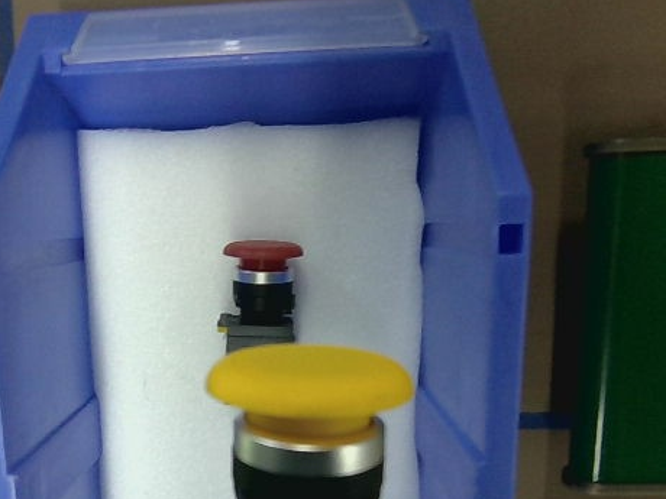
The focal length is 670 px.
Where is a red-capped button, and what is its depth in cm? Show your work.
Location: (261, 253)
Edge pixels: (228, 256), (301, 256)
Span in the image = 301 - 228 = 73 px
Physical span ≈ 3.4 cm
Distance = focal length · physical span / span in the image = 670 · 3.4 / 73 = 31.2 cm
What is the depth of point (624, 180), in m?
0.291
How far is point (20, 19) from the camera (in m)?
0.354
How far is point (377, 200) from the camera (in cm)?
33.2
